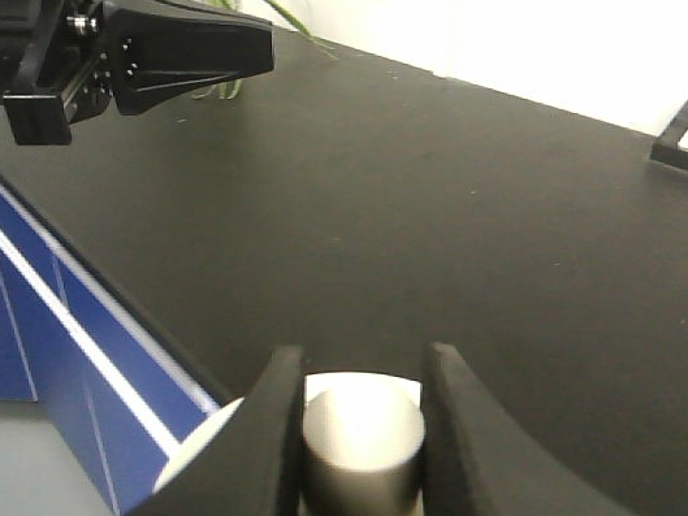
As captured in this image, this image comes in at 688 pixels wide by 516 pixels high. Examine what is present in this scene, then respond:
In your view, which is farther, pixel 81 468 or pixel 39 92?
pixel 81 468

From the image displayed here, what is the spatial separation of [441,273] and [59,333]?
702 mm

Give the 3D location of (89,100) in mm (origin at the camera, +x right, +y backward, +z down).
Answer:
(-110, -277, -68)

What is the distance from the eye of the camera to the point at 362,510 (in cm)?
10.5

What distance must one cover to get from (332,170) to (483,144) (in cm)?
23.3

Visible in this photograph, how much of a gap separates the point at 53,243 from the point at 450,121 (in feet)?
1.910

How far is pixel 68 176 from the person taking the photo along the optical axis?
79.6 cm

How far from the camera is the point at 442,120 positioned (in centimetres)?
97.8

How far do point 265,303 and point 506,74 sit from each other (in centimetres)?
72.7

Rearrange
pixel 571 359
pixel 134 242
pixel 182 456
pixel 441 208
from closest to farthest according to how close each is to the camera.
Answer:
1. pixel 182 456
2. pixel 571 359
3. pixel 134 242
4. pixel 441 208

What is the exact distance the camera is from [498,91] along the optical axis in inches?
43.78

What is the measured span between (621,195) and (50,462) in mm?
1224

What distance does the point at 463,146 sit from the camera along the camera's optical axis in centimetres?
88.7

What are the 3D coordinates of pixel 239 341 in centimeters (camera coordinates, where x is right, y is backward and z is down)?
(-8.5, -52.9, 6.8)

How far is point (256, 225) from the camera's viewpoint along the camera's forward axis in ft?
2.265

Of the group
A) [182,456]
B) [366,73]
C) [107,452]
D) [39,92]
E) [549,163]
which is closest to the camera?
[182,456]

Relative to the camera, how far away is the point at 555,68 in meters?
1.018

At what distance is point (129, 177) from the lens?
0.791 meters

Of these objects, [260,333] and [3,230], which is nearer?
[260,333]

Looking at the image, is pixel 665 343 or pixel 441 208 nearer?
pixel 665 343

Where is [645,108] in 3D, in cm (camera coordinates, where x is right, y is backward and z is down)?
(44.5, -92.9, -22.1)

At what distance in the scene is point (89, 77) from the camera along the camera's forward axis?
0.272 metres

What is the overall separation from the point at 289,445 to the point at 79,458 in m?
1.371
